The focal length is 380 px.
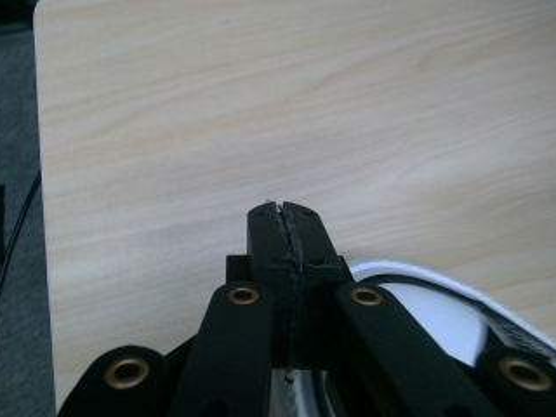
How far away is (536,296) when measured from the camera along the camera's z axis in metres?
0.167

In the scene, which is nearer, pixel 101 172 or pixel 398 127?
pixel 101 172

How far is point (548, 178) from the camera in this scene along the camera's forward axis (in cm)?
19.1

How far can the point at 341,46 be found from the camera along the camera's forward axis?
0.216 m

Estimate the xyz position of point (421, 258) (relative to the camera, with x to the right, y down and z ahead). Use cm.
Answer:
(6.2, 2.2, 17.0)

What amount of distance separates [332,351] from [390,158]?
13.0 cm

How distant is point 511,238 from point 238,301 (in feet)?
0.504

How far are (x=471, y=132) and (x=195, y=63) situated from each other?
149 millimetres

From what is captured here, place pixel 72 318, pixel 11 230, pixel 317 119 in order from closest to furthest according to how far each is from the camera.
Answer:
pixel 72 318, pixel 317 119, pixel 11 230

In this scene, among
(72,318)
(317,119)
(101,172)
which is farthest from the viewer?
(317,119)

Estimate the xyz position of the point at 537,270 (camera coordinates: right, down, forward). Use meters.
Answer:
(0.112, 0.027, 0.172)

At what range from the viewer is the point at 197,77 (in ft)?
0.655

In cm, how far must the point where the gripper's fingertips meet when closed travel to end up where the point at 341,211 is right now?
6.8

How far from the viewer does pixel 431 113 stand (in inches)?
7.94

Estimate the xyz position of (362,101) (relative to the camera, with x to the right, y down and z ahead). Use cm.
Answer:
(4.3, -5.6, 20.1)

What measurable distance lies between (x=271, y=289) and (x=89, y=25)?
21.0cm

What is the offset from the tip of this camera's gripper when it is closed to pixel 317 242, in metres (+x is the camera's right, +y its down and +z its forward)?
(0.009, 0.000, -0.025)

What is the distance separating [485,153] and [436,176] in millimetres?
30

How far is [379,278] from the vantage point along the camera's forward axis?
6.28 inches

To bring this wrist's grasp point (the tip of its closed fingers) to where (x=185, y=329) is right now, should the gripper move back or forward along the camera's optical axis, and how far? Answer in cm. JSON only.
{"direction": "forward", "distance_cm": 3.5}

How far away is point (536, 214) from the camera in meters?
0.183

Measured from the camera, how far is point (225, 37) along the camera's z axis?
0.213 meters

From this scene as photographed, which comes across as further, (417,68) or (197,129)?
(417,68)

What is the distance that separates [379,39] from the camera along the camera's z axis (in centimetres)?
22.0

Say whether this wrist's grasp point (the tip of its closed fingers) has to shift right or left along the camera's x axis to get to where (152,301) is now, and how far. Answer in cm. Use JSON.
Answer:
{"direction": "left", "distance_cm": 5.2}

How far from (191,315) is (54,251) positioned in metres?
0.068
